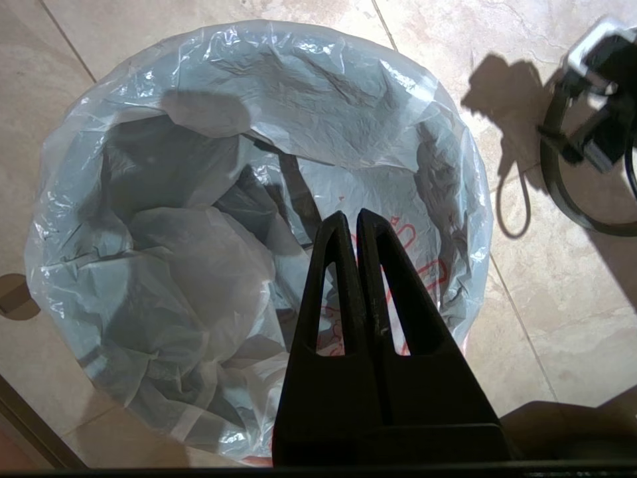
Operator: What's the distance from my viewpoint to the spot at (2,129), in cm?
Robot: 46.1 cm.
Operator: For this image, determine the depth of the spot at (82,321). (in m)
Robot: 0.247 m.
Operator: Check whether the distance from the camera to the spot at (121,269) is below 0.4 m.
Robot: Yes.
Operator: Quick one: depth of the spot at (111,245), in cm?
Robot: 27.5 cm.
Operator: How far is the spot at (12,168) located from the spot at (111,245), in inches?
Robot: 11.7 in.
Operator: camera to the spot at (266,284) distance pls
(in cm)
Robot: 34.0 cm.
